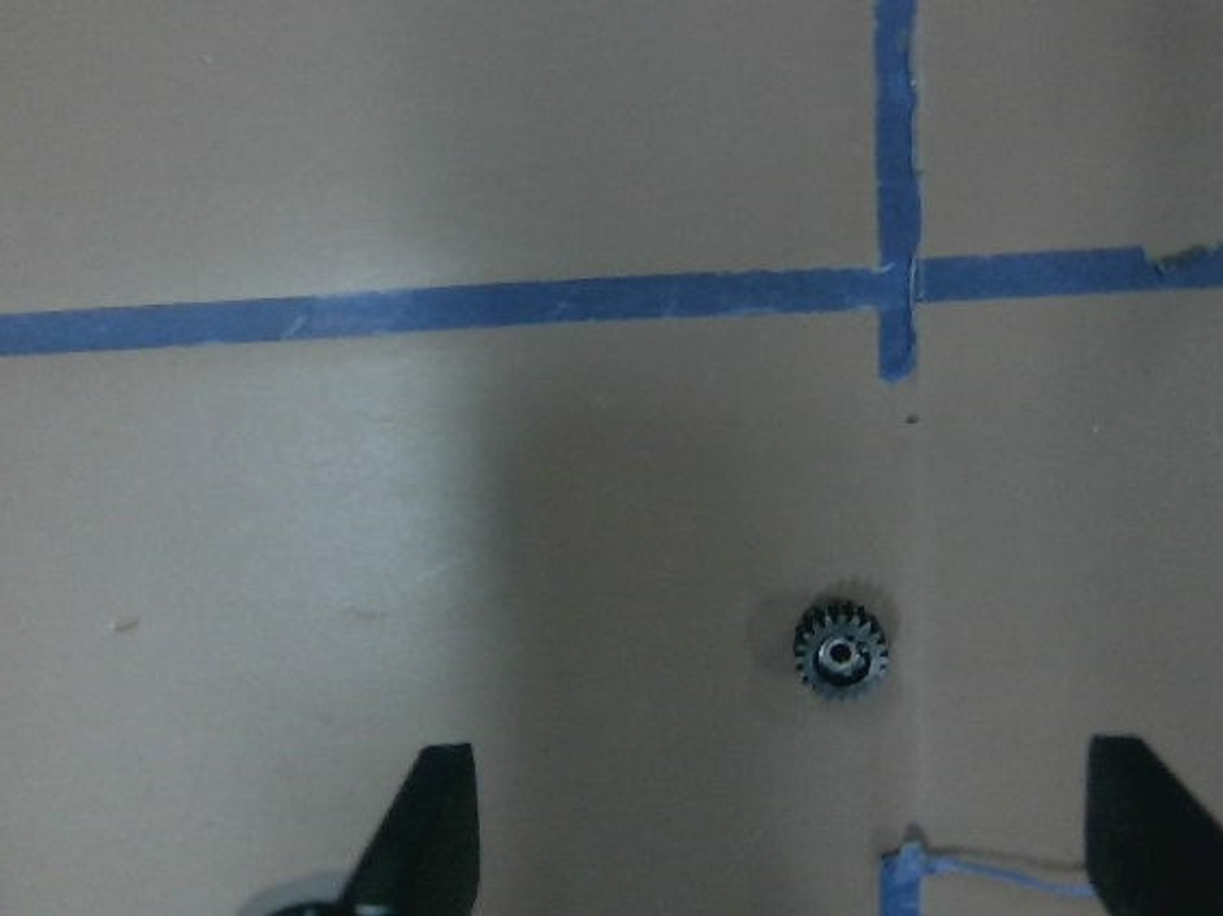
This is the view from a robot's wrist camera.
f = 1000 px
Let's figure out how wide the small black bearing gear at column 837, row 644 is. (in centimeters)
2.1
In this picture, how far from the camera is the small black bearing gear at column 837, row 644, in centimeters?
23.6
